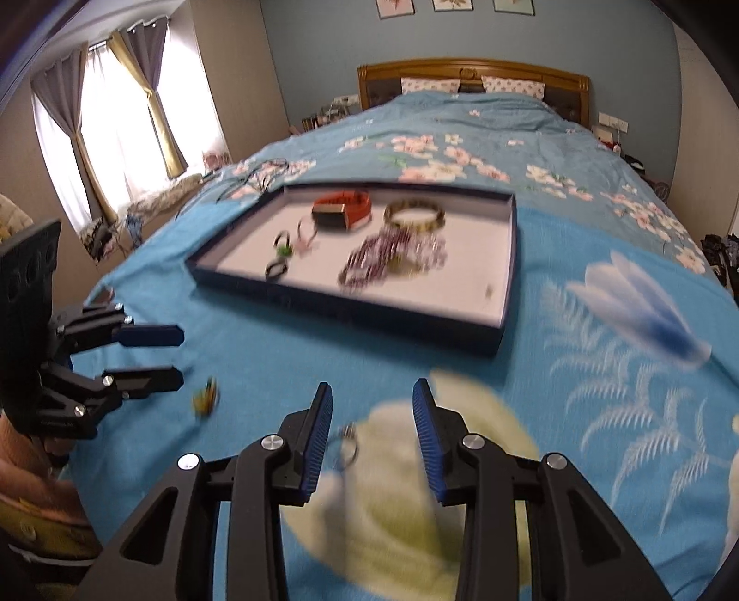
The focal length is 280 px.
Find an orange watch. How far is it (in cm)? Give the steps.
Position in the image: (345, 209)
Edges: (311, 210), (371, 210)
Apparent span = 371 - 311 = 60 px
True span ≈ 6.2 cm
Depth = focal length · true span / apparent span = 280 · 6.2 / 60 = 28.9 cm
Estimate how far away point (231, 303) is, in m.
0.23
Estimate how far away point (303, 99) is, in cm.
210.4
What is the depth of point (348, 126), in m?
1.20
